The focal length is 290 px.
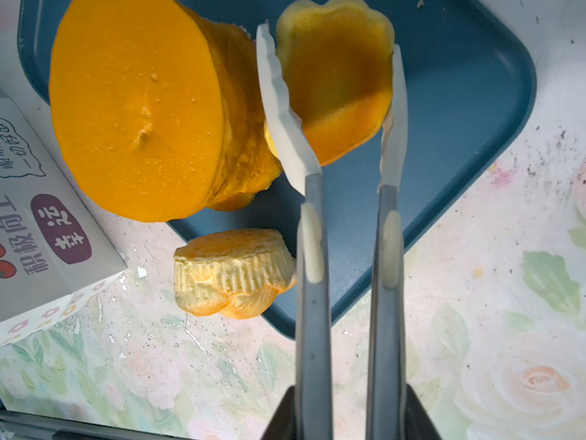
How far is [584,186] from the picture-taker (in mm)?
154

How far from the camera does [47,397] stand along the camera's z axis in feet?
1.877

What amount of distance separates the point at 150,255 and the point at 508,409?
1.219ft

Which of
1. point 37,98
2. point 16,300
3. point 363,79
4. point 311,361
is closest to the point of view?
point 311,361

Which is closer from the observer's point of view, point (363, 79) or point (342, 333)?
point (363, 79)

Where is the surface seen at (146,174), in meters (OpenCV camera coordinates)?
(-0.079, -0.023, 0.184)

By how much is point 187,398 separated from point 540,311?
0.404 meters

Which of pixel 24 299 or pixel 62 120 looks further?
pixel 24 299

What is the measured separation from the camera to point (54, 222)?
1.115 ft

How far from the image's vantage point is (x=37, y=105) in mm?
368

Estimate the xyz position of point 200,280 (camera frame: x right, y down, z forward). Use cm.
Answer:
(-5.7, 3.7, 20.2)

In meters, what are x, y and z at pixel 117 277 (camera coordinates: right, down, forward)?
(-0.196, 0.063, 0.380)

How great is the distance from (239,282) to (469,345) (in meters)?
0.181

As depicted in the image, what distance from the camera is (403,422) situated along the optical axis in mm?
69

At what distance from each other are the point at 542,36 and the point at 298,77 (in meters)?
0.143

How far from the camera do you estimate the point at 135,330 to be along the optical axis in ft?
1.325

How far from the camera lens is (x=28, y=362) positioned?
22.14 inches

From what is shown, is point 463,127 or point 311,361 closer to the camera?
point 311,361

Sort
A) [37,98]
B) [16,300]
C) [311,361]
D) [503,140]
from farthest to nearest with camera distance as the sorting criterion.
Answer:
[37,98] > [16,300] > [503,140] > [311,361]

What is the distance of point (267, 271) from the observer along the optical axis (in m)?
0.203

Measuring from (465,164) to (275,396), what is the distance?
0.954ft

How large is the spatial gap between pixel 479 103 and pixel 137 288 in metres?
0.389

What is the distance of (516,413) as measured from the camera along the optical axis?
205mm
